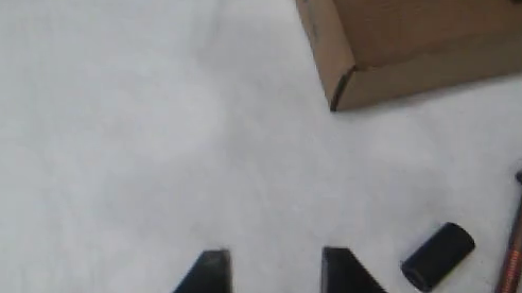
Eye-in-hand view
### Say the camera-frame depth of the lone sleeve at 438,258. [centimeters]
25.3

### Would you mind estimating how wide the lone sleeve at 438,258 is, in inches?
0.7

